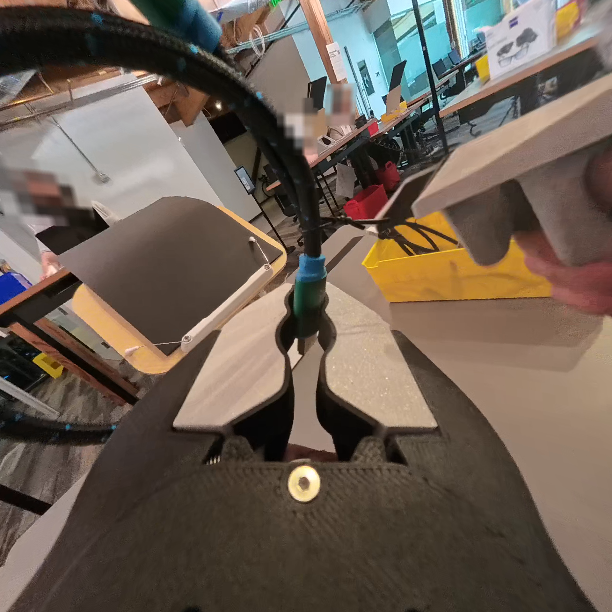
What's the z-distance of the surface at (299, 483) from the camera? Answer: Approx. 0.051 m
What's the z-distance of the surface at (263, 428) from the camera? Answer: Approx. 0.069 m
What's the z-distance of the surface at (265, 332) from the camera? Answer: Approx. 0.092 m
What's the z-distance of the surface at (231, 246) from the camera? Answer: Approx. 0.520 m
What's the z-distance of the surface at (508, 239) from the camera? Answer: Approx. 0.135 m
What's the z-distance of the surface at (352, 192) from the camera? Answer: Approx. 3.659 m
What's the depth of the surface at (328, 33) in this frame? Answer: Approx. 3.582 m
